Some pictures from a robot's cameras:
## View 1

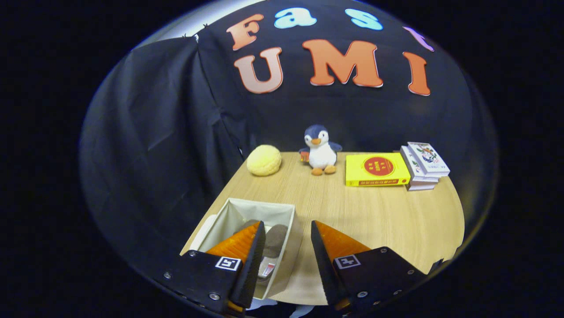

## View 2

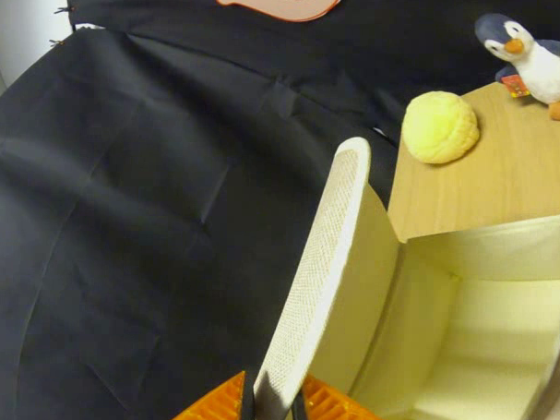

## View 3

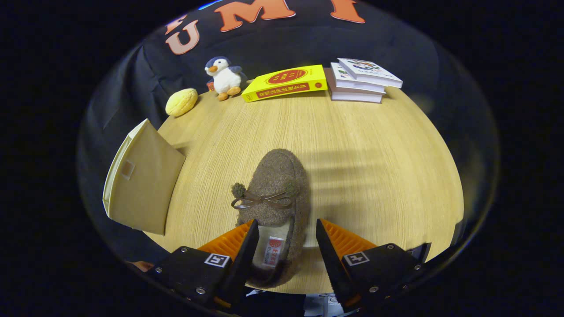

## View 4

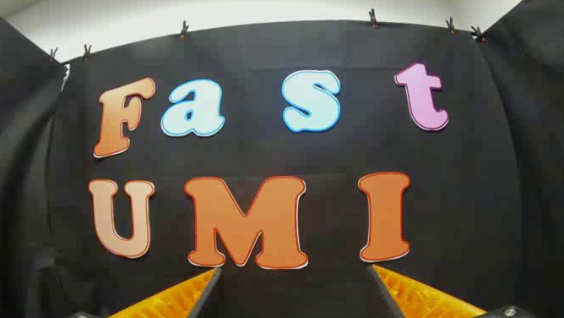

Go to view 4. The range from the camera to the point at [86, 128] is 908 mm.
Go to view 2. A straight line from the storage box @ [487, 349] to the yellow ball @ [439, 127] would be 420 mm long.
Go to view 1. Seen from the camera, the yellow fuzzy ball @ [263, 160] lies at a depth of 617 mm.
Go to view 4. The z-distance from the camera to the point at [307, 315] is 672 mm.
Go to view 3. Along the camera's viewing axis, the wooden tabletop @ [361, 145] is 261 mm out.
